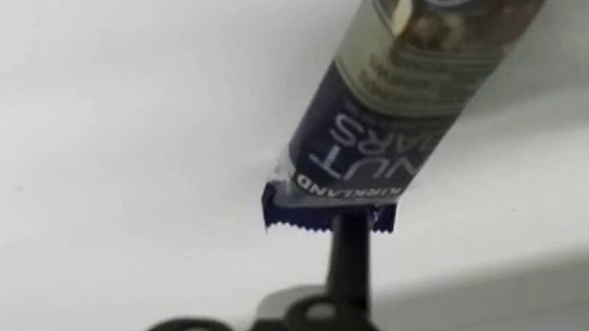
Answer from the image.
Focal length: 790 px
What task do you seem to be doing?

I seem to be picking up or handling a packaged nut bar.

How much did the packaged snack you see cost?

I can't tell its price from the photo.

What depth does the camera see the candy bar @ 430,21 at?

16.1 cm.

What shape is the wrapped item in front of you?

It is long and narrow, with a zigzag edge at the end of its wrapper.

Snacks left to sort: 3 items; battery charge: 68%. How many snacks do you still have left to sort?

I have 3 items left to sort.

